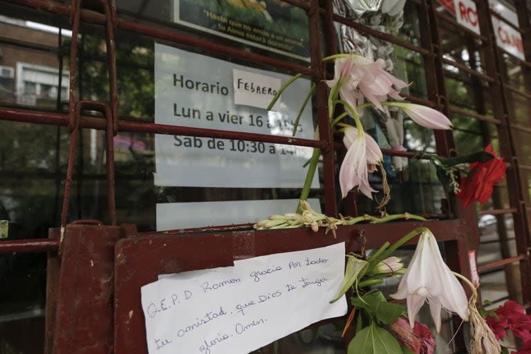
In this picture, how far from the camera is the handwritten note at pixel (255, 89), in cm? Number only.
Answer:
58.4
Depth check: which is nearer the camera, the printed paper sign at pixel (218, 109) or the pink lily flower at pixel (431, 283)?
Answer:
pink lily flower
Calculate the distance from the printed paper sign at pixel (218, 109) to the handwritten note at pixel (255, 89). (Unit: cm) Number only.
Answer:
7.1
